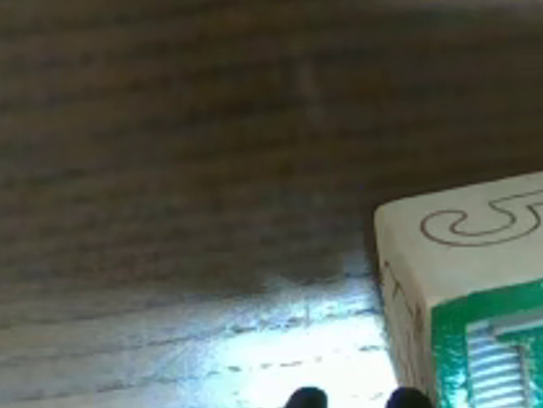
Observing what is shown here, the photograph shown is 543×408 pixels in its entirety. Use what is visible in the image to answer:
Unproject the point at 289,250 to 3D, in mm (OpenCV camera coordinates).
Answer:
(3, 6, 112)

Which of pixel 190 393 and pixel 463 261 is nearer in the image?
pixel 463 261

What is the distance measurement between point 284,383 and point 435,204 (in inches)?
1.30

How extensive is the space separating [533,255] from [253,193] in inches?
1.48

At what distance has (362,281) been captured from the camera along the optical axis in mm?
114

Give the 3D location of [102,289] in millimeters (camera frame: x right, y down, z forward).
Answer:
(-21, 11, 112)

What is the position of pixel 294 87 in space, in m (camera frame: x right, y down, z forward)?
(0.003, -0.015, 0.105)

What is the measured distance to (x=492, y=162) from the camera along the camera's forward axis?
0.359 feet

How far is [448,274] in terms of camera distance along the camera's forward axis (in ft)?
0.29

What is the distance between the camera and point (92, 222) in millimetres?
109

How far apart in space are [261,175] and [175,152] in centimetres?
1.1

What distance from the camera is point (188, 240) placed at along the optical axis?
0.11 meters

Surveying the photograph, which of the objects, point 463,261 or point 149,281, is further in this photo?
point 149,281

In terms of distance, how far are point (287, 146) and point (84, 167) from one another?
2.5 centimetres

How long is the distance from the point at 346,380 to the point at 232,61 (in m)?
0.05

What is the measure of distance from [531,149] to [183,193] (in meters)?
0.05

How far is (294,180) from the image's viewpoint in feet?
0.36

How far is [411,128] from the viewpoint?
10.7 centimetres

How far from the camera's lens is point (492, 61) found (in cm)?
10.5

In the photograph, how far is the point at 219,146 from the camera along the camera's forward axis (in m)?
0.11
